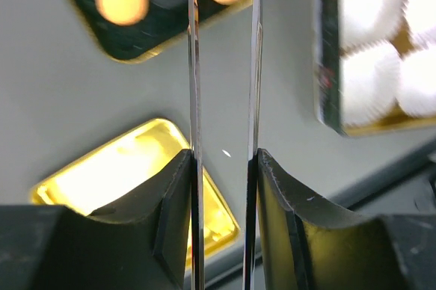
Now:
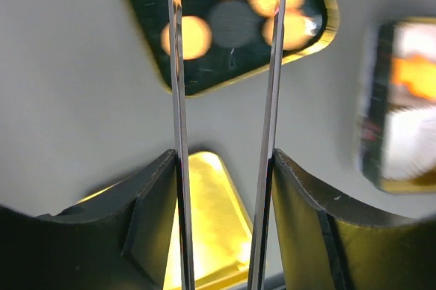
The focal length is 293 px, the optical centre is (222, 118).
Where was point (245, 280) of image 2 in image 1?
[219, 250]
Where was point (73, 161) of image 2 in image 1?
[22, 147]
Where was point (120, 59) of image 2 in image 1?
[55, 32]
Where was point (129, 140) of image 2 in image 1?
[78, 118]
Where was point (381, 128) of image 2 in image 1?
[336, 72]
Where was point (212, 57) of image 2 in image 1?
[151, 19]
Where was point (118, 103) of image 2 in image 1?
[61, 80]
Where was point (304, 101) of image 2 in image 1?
[255, 55]
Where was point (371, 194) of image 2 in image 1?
[338, 145]
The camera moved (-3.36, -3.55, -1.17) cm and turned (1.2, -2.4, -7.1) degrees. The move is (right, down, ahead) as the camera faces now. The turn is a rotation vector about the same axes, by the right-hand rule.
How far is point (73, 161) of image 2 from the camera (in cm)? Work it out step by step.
Same point in image 1: (22, 147)
Lens distortion: small
Corrected for the turn = (22, 147) rotated by (-1.2, 2.4, 7.1) degrees = (37, 129)
Shift in x = 37 - 73 = -36 px
Pixels from centre = 37 - 222 = -185 px
Depth = (focal length × move right - pixels from centre × move ahead) / shift = (293 × (-3.36) - (-185) × (-1.17)) / (-36) = (-984.48 - 216.45) / (-36) = -1200.93 / (-36) = 33.4 cm
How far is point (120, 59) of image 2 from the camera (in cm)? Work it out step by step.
Same point in image 1: (55, 32)
Lens distortion: small
Corrected for the turn = (55, 32) rotated by (-1.2, 2.4, 7.1) degrees = (83, 22)
Shift in x = 83 - 120 = -37 px
Pixels from centre = 83 - 222 = -139 px
Depth = (focal length × move right - pixels from centre × move ahead) / shift = (293 × (-3.36) - (-139) × (-1.17)) / (-37) = (-984.48 - 162.63) / (-37) = -1147.11 / (-37) = 31.0 cm
